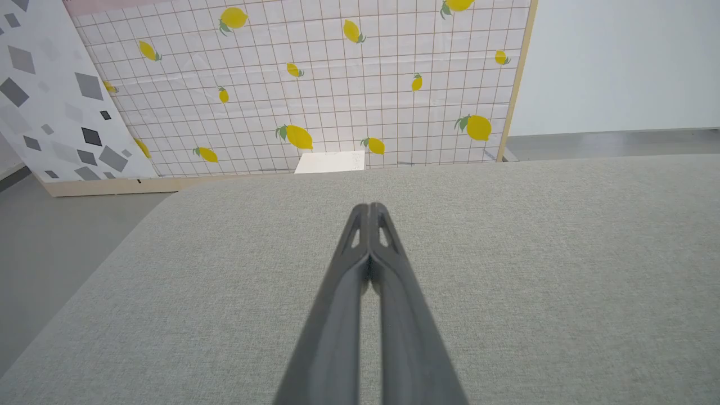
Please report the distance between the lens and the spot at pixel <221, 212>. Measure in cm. Maybe 38.3 cm.
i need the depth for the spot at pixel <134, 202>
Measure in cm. 109.9 cm from the camera.
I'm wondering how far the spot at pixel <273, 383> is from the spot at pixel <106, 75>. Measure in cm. Roughly 106.2 cm in a straight line.
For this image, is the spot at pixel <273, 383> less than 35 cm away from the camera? yep
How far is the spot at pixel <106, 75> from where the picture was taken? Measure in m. Roughly 0.812 m from the viewpoint.
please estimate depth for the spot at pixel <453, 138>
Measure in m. I'd estimate 0.909 m.
